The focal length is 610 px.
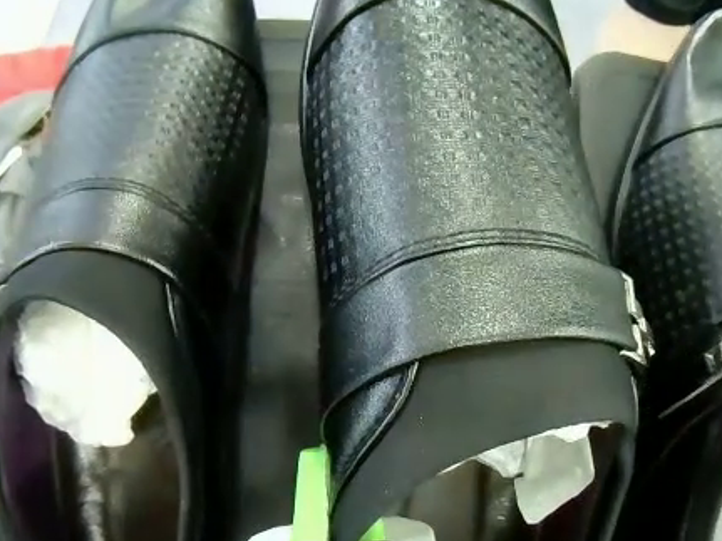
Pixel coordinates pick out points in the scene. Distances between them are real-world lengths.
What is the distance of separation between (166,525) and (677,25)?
0.522m

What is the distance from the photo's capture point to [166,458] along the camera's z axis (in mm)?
177

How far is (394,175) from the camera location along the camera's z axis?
5.08 inches

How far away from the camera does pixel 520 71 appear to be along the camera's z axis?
0.138 m

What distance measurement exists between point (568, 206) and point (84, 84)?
0.155m

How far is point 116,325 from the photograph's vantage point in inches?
5.15

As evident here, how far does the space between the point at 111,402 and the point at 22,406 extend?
0.031 m

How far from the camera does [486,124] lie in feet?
0.423

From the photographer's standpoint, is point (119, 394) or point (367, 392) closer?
point (367, 392)

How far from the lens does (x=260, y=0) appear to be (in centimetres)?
156.1

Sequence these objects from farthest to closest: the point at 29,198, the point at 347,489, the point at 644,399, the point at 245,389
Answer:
1. the point at 245,389
2. the point at 644,399
3. the point at 29,198
4. the point at 347,489

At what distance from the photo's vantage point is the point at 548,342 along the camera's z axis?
109 millimetres

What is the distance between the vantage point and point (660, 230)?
0.641 ft

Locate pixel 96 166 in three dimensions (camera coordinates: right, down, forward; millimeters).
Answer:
(-73, -30, 158)

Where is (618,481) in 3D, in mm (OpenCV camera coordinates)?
(58, 46, 121)

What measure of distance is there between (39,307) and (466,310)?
0.120 metres

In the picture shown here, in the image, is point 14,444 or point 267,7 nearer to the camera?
point 14,444

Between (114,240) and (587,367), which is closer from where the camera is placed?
(587,367)

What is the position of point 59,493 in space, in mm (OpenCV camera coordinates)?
(-101, 73, 176)

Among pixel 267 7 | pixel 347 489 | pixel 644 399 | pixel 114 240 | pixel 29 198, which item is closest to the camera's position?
pixel 347 489

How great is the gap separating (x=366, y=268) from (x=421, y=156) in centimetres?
2.7

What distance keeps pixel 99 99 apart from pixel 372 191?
0.103 m

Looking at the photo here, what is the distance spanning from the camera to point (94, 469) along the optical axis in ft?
0.598
